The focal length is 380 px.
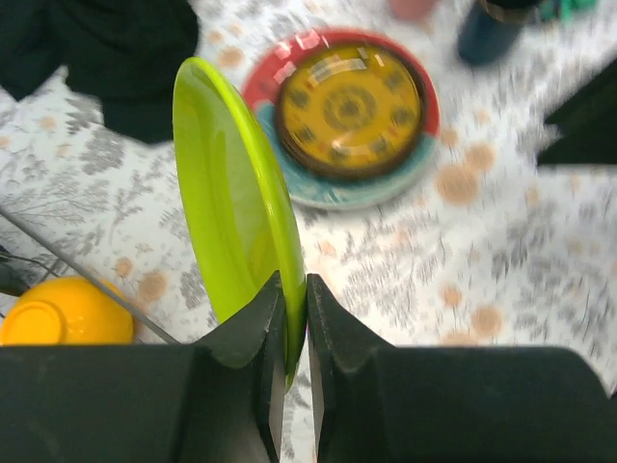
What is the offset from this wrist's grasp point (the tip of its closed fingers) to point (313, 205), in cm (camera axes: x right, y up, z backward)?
(1.4, 4.6, -22.1)

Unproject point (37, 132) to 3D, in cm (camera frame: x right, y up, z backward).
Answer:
(-31.1, 12.1, -44.0)

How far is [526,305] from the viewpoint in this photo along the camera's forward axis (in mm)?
360

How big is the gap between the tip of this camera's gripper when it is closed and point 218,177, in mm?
90

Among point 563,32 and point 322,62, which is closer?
point 322,62

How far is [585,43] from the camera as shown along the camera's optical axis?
0.430 meters

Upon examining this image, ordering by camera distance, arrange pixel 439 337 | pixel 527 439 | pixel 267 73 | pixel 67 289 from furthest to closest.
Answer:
pixel 267 73, pixel 439 337, pixel 67 289, pixel 527 439

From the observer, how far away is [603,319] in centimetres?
35.3

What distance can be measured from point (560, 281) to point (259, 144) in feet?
1.212

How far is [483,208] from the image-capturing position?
38.7 centimetres

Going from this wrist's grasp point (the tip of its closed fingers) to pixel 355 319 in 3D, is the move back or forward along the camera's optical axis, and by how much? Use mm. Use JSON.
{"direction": "back", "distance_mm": 54}

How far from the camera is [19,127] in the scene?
44.4 centimetres

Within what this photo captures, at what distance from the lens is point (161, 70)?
0.411 meters

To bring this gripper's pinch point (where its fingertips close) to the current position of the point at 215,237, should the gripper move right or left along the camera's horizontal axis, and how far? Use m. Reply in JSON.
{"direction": "left", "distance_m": 0.050}

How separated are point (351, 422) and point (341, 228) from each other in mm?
342

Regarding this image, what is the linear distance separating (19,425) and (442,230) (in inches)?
15.41

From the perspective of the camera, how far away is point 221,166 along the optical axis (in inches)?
7.97

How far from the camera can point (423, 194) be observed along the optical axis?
1.294 ft

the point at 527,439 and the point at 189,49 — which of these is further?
the point at 189,49

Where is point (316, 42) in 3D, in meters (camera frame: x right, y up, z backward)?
(0.018, 0.214, -0.420)

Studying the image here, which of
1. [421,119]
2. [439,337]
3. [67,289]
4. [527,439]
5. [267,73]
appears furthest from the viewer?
[267,73]

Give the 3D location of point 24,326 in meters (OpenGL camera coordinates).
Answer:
(-0.223, -0.074, -0.301)

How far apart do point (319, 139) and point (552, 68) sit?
0.285 meters

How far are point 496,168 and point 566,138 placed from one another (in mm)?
209

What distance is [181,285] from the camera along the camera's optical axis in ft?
1.260

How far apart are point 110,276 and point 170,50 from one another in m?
0.250
